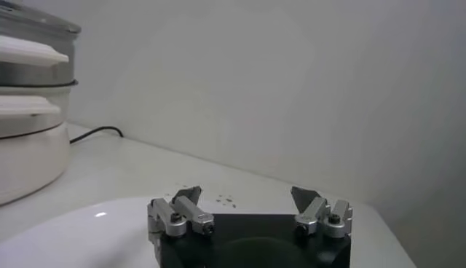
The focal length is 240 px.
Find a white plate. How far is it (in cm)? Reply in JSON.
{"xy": [95, 237], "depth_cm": 25.3}
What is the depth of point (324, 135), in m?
0.505
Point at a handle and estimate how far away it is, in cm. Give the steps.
Location: (22, 51)
Edges: (32, 64), (35, 42)
Size in the image = sqrt((35 - 32)^2 + (64 - 42)^2) = 22 px
True size: about 2.3 cm
Depth = focal length * true size / size in the image = 240 * 2.3 / 22 = 25.1 cm
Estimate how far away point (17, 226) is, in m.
0.264
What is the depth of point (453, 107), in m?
0.441
